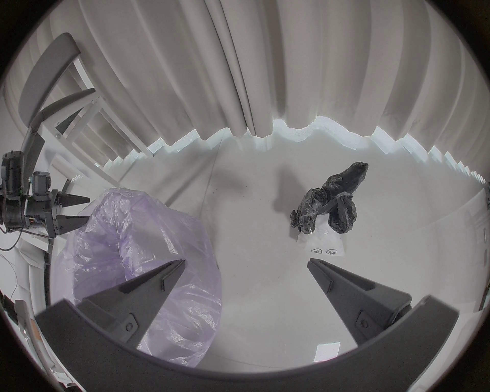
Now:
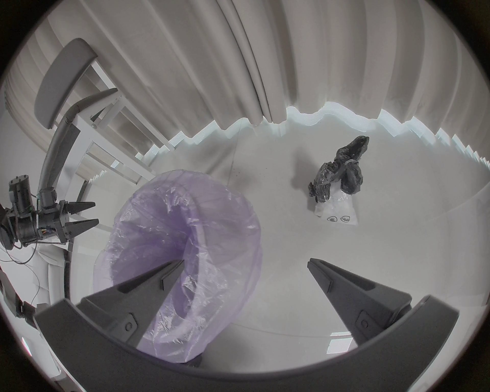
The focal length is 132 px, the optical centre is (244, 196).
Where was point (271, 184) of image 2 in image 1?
[251, 206]
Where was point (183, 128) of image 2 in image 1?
[162, 135]
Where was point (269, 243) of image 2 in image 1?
[244, 273]
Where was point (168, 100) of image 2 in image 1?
[146, 104]
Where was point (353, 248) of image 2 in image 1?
hidden
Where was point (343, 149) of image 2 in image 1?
[335, 177]
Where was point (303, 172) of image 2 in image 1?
[287, 194]
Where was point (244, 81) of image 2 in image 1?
[227, 87]
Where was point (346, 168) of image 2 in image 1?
[338, 202]
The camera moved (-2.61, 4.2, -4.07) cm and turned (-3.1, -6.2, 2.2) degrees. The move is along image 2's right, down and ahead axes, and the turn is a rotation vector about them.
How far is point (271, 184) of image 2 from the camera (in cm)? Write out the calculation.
In image 1: (251, 206)
Lens distortion: small
Corrected for the turn = (251, 206) rotated by (3.1, 6.2, -2.2) degrees = (266, 198)
Disparity in y = 198 - 184 = 14 px
Pixels from centre = 198 - 196 = 2 px
Depth = (focal length * move down - pixels from centre * move ahead) / disparity = (132 * 4.2 - 2 * (-4.07)) / 14 = (554.4 - (-8.14)) / 14 = 562.54 / 14 = 40.2 cm
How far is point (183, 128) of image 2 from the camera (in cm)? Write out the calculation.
In image 1: (162, 135)
Lens distortion: too large to triangulate
Depth by eye: about 55.5 cm
